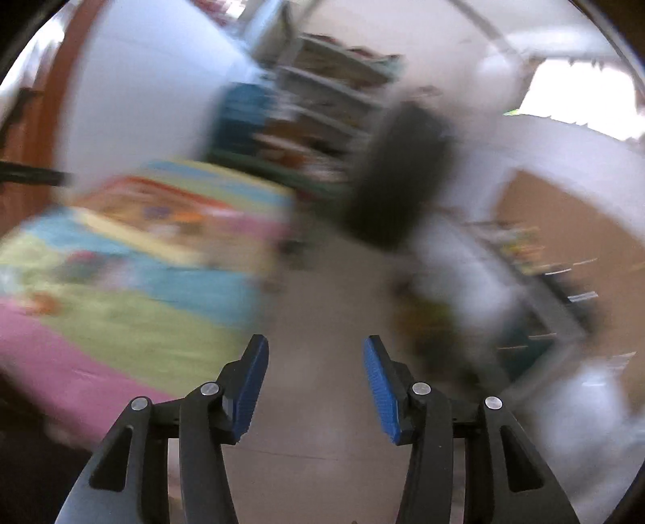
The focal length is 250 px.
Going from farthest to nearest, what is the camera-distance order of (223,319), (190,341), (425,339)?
(425,339) > (223,319) > (190,341)

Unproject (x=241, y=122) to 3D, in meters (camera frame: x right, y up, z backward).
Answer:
(-0.417, 0.829, -1.111)

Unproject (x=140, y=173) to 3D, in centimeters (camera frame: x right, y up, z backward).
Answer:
(-53.0, 30.6, -55.6)

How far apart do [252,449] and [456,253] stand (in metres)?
1.275

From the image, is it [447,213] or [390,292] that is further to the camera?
[390,292]

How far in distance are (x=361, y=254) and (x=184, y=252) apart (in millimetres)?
1930

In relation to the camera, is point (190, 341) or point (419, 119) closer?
point (190, 341)

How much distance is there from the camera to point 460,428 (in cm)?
6.2

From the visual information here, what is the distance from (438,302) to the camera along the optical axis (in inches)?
52.45

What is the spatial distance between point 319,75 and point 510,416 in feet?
9.035

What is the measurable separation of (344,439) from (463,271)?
3.556ft

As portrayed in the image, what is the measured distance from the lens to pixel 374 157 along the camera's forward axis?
6.953 ft

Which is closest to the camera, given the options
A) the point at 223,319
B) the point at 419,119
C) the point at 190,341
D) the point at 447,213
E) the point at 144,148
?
the point at 190,341

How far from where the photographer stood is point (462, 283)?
1.307 metres

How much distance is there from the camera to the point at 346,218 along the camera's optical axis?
2.431 metres

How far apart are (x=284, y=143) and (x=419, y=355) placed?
1.365m

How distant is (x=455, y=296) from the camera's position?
1.347m

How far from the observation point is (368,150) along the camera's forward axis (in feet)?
7.075

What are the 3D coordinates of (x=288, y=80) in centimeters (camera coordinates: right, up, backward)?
(-30.7, 196.7, -191.2)

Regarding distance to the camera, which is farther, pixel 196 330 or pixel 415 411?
pixel 196 330

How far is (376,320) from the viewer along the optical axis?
1.469 meters

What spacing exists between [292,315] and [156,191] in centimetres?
87.2

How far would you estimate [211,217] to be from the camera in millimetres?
512
